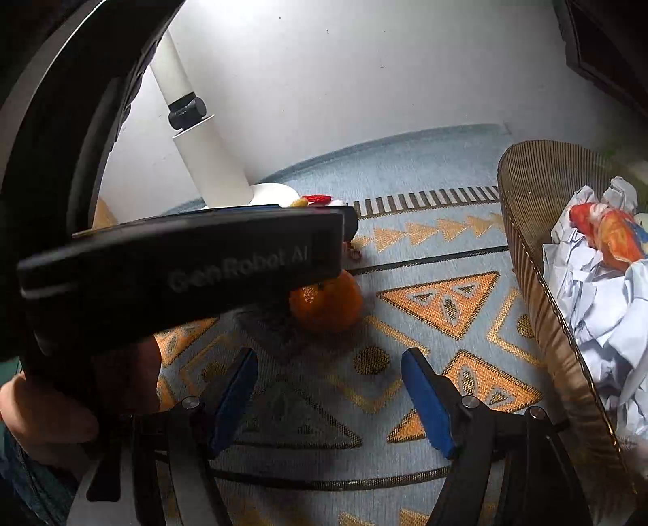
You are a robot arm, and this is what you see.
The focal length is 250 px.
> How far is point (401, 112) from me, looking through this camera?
Around 9.1 inches
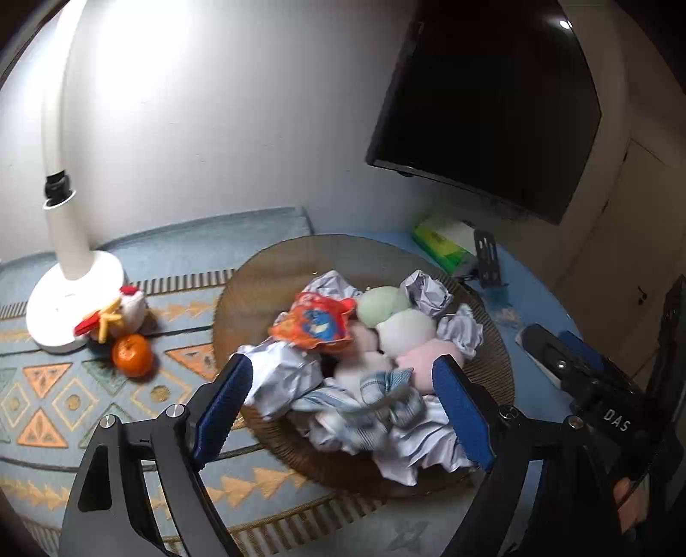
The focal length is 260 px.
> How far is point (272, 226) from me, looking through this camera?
Around 14.8 inches
